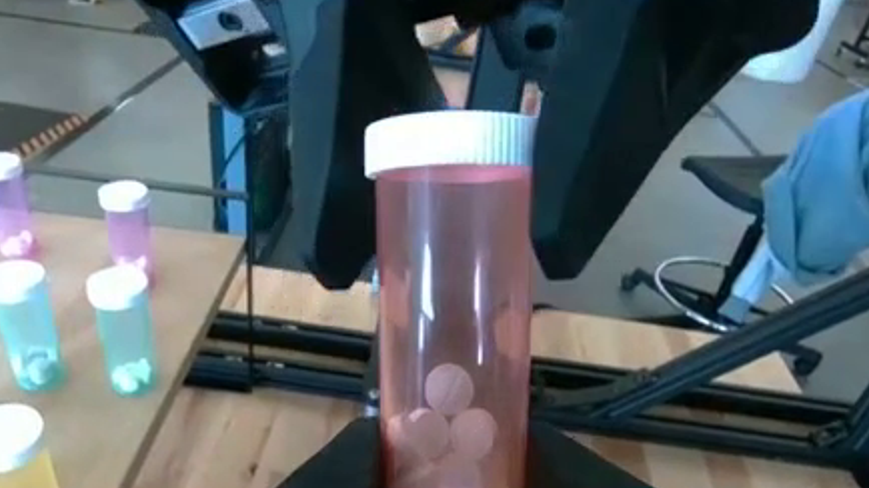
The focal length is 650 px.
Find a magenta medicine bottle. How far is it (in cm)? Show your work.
Position in the image: (447, 157)
Opposite edges: (379, 335), (527, 336)
Span in pixels = √((527 − 379)² + (336 − 335)²) = 148 px
True span ≈ 2.2 cm
Distance from the camera = focal length × true span ÷ span in pixels = 650 × 2.2 ÷ 148 = 9.7 cm
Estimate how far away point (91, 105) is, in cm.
330.6
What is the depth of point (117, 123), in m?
3.16
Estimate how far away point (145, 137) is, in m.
3.06
